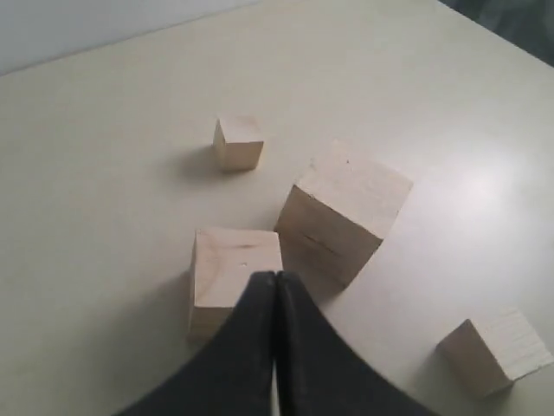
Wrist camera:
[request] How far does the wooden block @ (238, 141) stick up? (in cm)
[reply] 4.0cm
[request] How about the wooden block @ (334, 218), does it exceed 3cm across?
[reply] Yes
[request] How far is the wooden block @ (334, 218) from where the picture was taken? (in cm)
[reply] 32.8cm
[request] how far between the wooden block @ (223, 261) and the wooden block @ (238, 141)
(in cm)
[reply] 14.1cm
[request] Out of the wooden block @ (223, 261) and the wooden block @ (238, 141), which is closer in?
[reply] The wooden block @ (223, 261)
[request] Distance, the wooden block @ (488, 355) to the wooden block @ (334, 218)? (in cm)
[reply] 14.7cm
